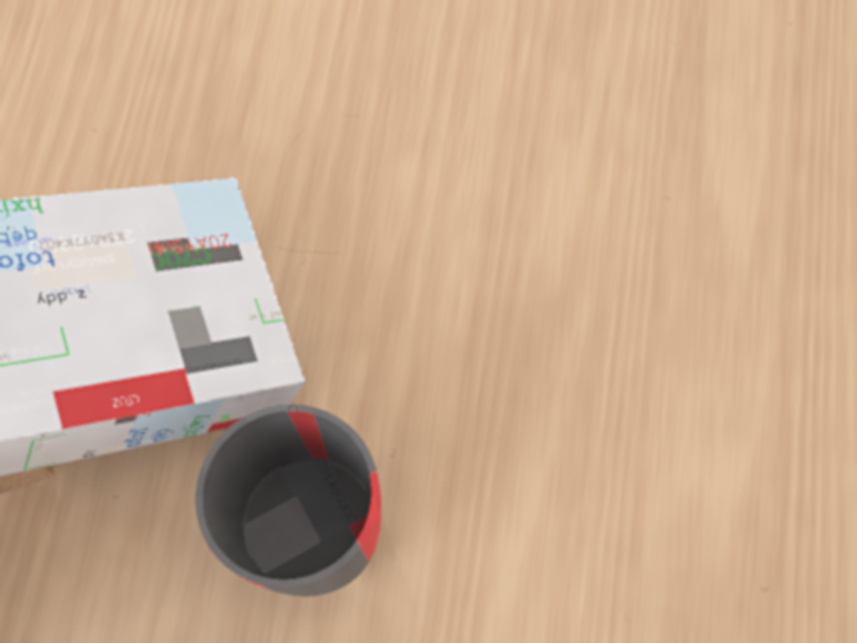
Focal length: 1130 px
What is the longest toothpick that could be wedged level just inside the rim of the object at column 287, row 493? About 2.5 inches.
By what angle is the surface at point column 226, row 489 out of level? About 87°.
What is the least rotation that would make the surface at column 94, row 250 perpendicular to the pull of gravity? About 26°.
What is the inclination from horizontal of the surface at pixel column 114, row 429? About 90°.
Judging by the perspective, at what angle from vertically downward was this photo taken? About 20°.
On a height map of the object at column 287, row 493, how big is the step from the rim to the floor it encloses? About 2.7 inches.
